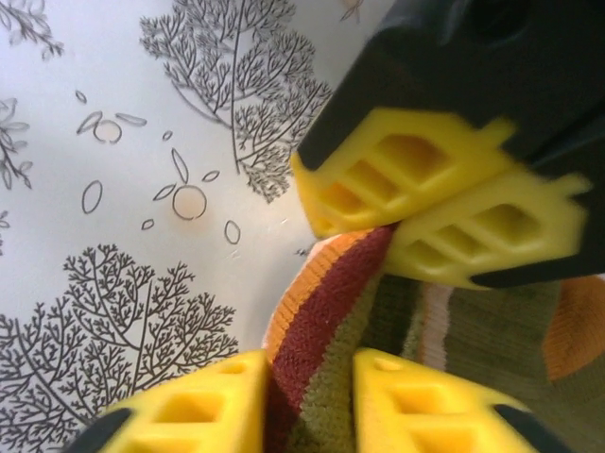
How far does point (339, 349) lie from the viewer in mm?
81

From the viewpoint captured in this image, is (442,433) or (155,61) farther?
(155,61)

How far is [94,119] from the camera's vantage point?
0.293 feet

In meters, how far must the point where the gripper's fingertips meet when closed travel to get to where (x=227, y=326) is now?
0.024

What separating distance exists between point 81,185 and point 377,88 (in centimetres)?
7.3

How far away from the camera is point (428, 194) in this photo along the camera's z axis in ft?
0.207

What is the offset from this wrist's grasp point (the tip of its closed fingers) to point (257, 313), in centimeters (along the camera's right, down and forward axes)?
(-1.4, -1.1, 0.9)

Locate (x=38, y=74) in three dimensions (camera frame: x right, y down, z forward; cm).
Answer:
(-6.2, -3.5, 8.5)

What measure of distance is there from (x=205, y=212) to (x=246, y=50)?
5.2 cm

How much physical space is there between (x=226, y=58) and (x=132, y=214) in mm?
53

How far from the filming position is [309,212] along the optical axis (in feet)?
0.298

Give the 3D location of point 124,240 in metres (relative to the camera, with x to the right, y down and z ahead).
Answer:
(-0.044, 0.003, 0.089)

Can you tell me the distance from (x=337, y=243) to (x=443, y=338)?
56mm

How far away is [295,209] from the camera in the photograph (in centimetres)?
11.2

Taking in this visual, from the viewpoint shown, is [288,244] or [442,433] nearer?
[442,433]

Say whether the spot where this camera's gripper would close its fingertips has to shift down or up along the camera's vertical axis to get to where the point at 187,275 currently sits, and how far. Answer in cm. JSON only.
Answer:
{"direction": "up", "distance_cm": 2.3}

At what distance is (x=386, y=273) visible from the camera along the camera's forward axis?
3.77 inches

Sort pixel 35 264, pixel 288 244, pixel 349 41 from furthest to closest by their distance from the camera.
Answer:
1. pixel 349 41
2. pixel 288 244
3. pixel 35 264

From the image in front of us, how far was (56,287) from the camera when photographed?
0.081m

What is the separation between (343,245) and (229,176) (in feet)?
0.131

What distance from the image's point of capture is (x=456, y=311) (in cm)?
11.9

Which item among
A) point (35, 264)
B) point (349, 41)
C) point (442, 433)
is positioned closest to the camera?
point (442, 433)

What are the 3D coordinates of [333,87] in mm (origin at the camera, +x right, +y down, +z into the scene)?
(9, -47, 124)

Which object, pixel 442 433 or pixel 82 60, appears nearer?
pixel 442 433

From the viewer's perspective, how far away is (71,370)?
81 millimetres

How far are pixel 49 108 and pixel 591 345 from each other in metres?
0.202

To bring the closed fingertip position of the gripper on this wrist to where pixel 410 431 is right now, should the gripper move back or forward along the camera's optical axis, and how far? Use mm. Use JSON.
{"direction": "back", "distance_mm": 37}
